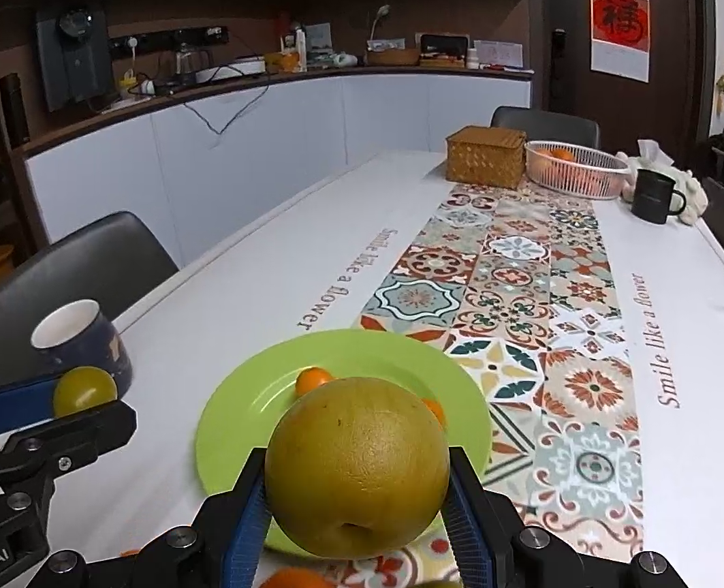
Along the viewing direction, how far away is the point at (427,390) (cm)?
about 32.9 centimeters
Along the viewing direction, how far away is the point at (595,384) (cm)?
about 33.7 centimeters
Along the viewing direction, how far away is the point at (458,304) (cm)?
about 46.3 centimeters
